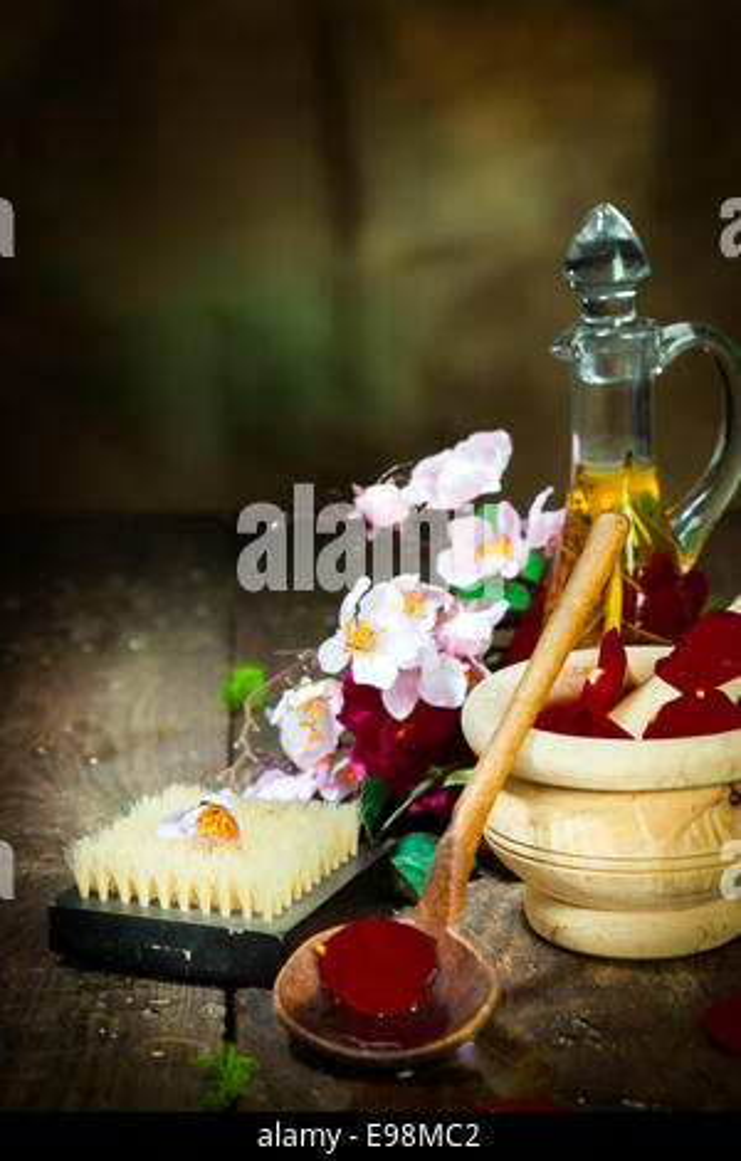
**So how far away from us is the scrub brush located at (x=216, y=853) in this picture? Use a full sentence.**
From the lens, the scrub brush located at (x=216, y=853) is about 71.5 centimeters away.

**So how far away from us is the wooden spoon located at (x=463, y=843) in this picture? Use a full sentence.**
From the lens, the wooden spoon located at (x=463, y=843) is about 66.6 centimeters away.

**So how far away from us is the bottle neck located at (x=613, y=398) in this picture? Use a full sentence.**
From the lens, the bottle neck located at (x=613, y=398) is about 76.8 centimeters away.

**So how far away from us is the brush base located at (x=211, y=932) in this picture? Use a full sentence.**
From the lens, the brush base located at (x=211, y=932) is about 69.2 centimeters away.

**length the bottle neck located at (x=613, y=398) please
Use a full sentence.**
In real life, the bottle neck located at (x=613, y=398) is about 4.6 centimeters long.

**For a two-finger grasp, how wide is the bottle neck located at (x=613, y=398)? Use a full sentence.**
The bottle neck located at (x=613, y=398) is approximately 2.5 centimeters in width.

